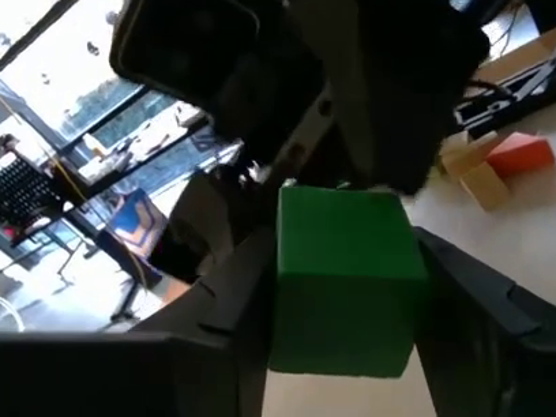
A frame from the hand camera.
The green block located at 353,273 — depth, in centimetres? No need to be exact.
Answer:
8 cm
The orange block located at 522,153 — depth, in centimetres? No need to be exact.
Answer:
43 cm
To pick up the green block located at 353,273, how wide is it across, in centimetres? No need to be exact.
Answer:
3 cm
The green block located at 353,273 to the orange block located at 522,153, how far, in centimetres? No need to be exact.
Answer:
41 cm
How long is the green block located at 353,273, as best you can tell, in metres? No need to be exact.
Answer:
0.04 m
